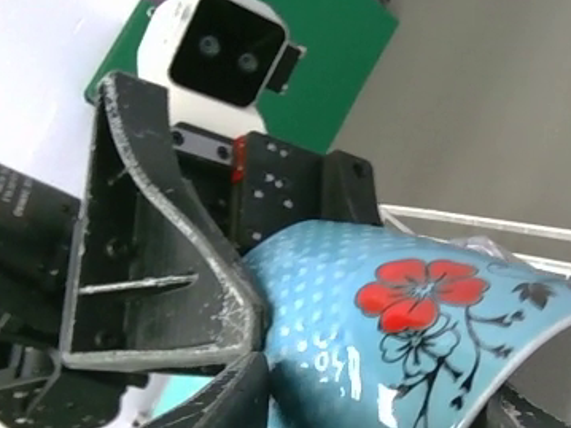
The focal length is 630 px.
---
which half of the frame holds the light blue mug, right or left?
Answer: right
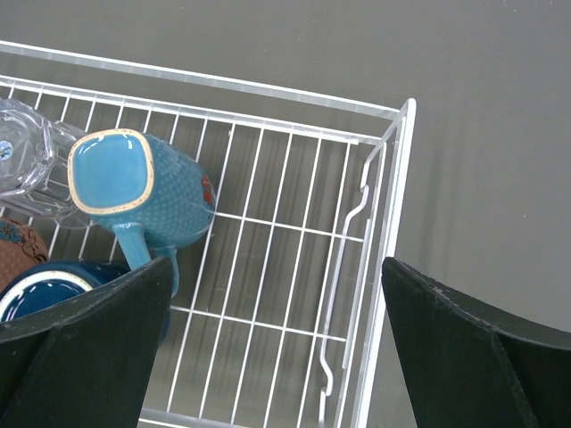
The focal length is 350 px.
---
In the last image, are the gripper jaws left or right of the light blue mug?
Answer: right
